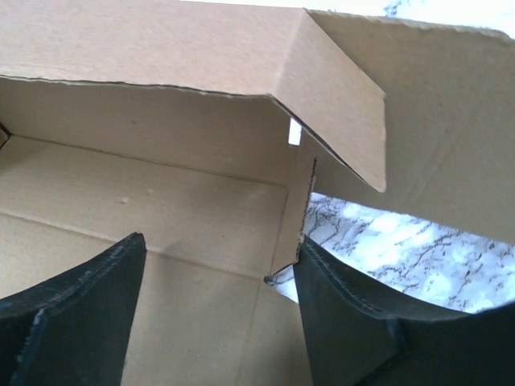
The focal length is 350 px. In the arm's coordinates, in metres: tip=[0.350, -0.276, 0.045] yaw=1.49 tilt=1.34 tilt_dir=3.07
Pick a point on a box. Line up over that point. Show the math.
Box: pixel (92, 114)
Where the gripper would land: (222, 259)
Offset right in the image ≈ -0.063 m
Offset up in the image ≈ 0.065 m
Image right, in the arm's axes = (cos(yaw), sin(yaw)) = (cos(1.49), sin(1.49)) = (0.081, 0.997)
Image up, in the arm's axes = (-sin(yaw), cos(yaw)) = (-0.997, 0.081)
Move = offset right × image right + offset up × image up = -0.063 × (0.081, 0.997) + 0.065 × (-0.997, 0.081) = (-0.070, -0.058) m
Goal = tip + move = (0.350, -0.276) + (-0.070, -0.058) = (0.280, -0.334) m
Distance to move = √((-0.070)² + (-0.058)²) = 0.091 m
Lined up already (within 0.02 m)? 0.091 ≥ 0.02, so no
